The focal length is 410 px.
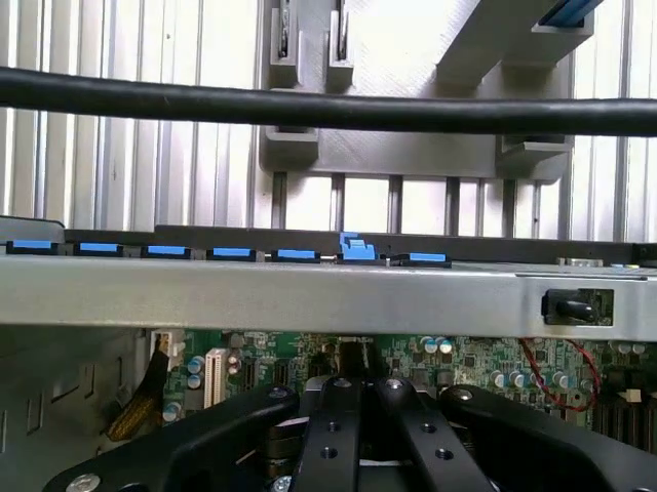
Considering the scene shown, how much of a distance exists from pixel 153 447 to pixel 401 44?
272 millimetres

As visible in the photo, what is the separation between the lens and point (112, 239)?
26.3 cm

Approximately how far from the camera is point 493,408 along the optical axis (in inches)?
3.96

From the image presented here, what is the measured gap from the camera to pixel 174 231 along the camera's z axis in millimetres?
257

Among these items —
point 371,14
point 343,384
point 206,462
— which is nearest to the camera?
point 206,462

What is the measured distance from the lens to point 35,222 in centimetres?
23.5

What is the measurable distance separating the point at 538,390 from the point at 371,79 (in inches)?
9.07

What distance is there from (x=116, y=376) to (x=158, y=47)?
211 mm

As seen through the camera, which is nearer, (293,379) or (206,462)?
(206,462)

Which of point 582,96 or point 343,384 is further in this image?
point 582,96

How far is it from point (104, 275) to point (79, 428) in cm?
12.1

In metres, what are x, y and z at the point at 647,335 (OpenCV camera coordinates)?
(0.085, 0.023, 0.106)

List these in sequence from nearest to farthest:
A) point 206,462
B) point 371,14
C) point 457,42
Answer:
1. point 206,462
2. point 457,42
3. point 371,14

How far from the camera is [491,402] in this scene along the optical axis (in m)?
0.105

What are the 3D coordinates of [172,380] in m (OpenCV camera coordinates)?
(-0.097, 0.082, 0.252)

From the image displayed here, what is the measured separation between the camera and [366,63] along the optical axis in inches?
10.55

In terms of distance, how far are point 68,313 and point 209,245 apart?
0.156m

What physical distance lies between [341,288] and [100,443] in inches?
6.83

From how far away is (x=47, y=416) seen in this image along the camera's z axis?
157 mm

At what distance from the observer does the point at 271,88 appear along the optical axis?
0.271 meters

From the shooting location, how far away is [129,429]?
0.186 m

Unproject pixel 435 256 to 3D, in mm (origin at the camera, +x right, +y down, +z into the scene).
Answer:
(34, 2, 127)

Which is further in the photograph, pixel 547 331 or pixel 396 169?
pixel 396 169
